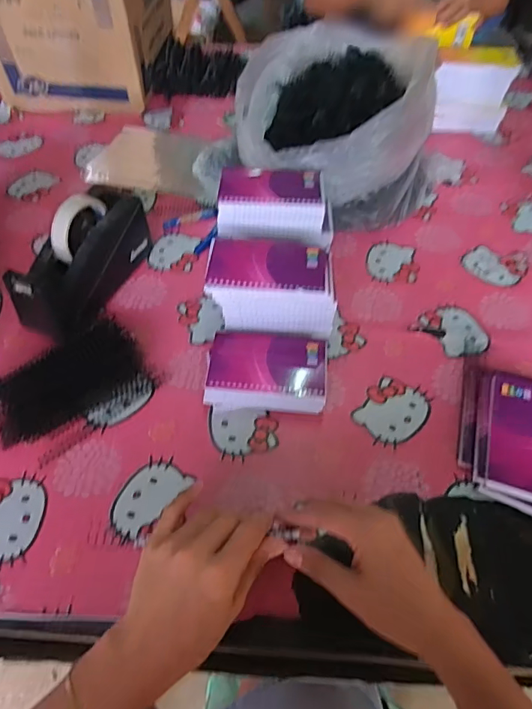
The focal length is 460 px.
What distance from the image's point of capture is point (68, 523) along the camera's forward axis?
0.451 metres

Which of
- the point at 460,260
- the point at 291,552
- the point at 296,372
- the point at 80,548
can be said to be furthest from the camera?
the point at 460,260

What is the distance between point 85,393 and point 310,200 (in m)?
0.355

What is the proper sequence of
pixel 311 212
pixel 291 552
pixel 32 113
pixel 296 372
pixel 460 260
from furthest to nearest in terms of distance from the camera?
pixel 32 113
pixel 460 260
pixel 311 212
pixel 296 372
pixel 291 552

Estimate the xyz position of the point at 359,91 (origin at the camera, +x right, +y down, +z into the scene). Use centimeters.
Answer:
(13.3, -37.3, 65.3)

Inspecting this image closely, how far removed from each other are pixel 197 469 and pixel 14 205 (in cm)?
57.7

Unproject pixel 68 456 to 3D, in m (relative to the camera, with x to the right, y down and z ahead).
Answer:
(-0.211, 0.109, 0.491)

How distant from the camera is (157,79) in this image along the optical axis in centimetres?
100.0

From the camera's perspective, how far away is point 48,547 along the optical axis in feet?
1.435

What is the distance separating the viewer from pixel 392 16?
3.247 ft

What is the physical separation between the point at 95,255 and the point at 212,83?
0.616 meters

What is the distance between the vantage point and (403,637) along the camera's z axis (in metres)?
0.325

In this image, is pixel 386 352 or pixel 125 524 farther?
pixel 386 352

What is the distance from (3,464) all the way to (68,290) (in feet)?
0.682

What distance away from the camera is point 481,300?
63.1cm

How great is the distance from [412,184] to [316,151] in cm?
20.8

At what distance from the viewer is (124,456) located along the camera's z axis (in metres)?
0.492

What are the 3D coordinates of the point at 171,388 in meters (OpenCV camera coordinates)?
(-0.112, 0.040, 0.543)

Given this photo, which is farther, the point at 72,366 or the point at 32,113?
the point at 32,113

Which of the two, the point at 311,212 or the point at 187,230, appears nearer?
the point at 311,212

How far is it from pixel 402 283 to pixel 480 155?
39.1 cm

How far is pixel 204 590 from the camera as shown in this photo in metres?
0.311

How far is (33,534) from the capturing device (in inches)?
17.57
